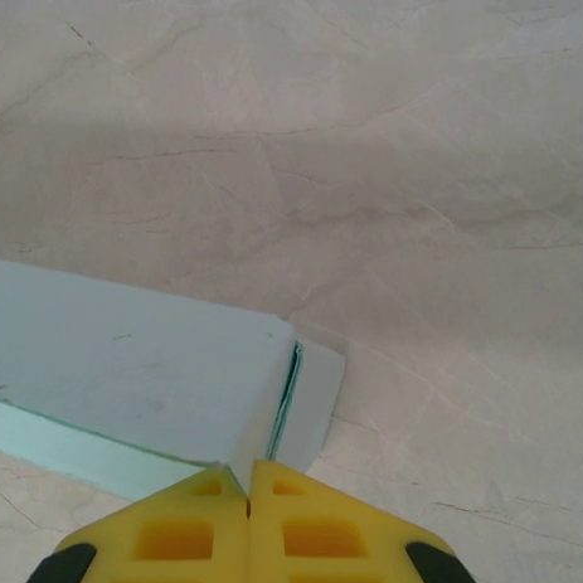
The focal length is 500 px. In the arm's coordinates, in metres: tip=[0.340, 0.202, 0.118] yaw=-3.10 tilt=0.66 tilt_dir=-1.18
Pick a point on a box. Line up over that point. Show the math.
Box: at (71, 358)
Where the gripper would land: (315, 435)
Offset right in the image: about -0.040 m
Offset up in the image: about 0.026 m
Image right, in the arm's axes = (cos(yaw), sin(yaw)) = (cos(-3.10), sin(-3.10)) = (-0.999, -0.042)
Image up, in the arm's axes = (-sin(yaw), cos(yaw)) = (0.042, -0.999)
Move = offset right * image right + offset up * image up = -0.040 * (-0.999, -0.042) + 0.026 * (0.042, -0.999) = (0.041, -0.024) m
Target = tip + move = (0.340, 0.202) + (0.041, -0.024) = (0.381, 0.178) m
Length of the move = sqrt(0.041^2 + (-0.024)^2) = 0.048 m
Lined up before moving (within 0.02 m)? 0.048 >= 0.02, so no
